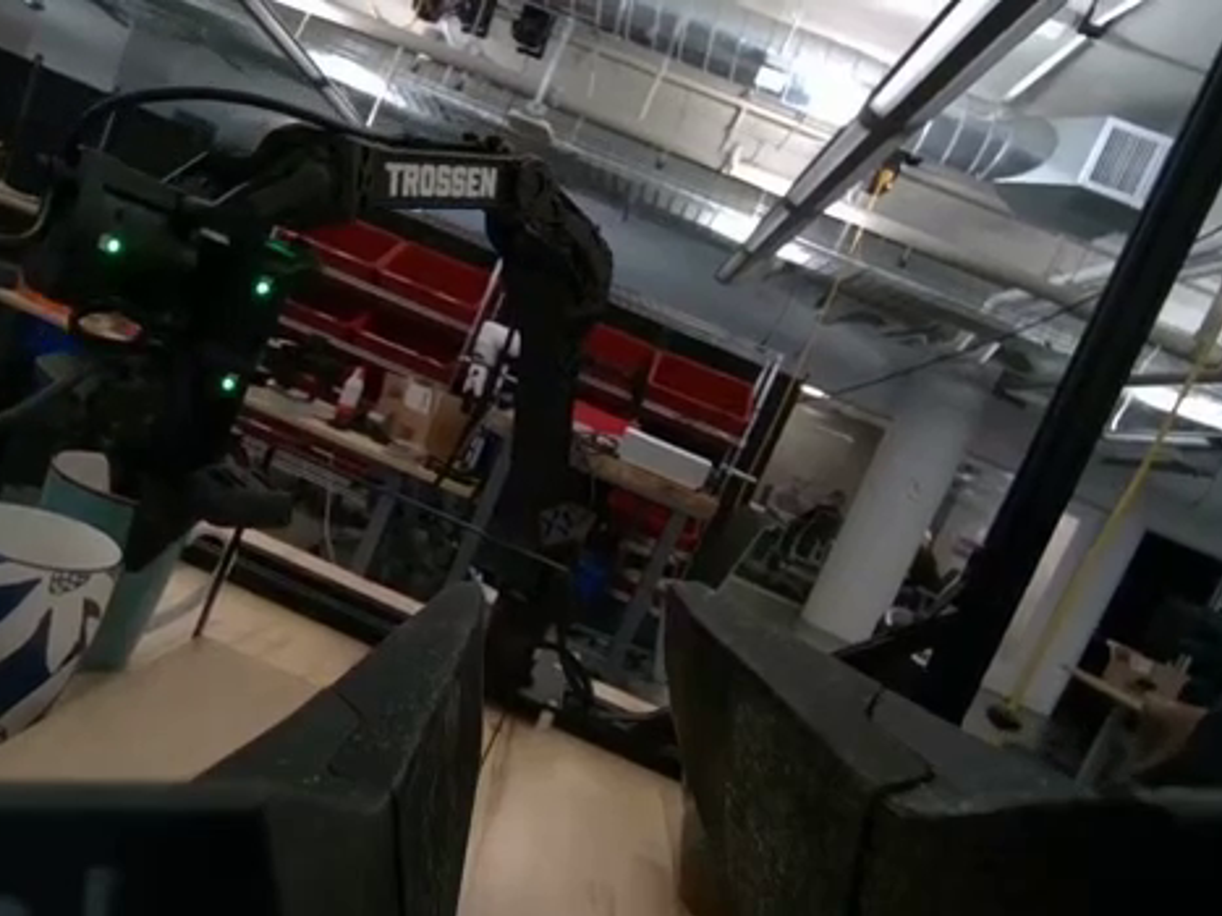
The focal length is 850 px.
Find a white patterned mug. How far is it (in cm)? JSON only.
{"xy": [22, 561], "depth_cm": 39.7}
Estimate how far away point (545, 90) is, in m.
4.428
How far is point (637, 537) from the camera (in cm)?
322.0
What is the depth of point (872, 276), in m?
4.767
